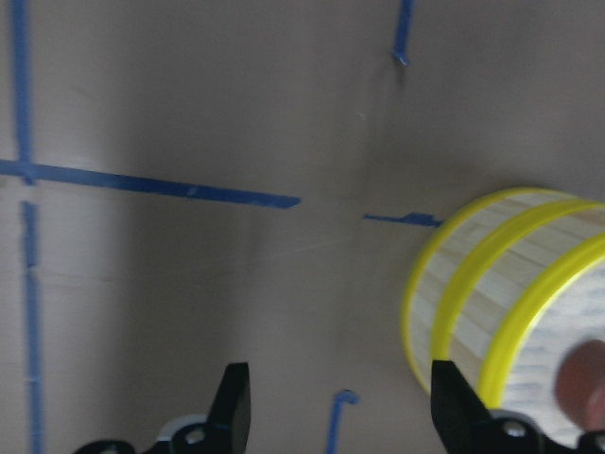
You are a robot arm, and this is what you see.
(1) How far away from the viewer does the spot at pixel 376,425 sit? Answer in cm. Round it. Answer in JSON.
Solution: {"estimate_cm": 40}
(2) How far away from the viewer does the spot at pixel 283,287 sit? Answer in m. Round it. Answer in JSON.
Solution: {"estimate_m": 0.35}
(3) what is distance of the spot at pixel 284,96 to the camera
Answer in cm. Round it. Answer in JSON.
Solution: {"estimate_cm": 31}
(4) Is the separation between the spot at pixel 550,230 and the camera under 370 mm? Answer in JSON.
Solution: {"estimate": true}
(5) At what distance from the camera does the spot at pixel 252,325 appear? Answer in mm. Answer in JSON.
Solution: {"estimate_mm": 350}
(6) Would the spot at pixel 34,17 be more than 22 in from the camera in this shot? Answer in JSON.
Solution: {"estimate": false}
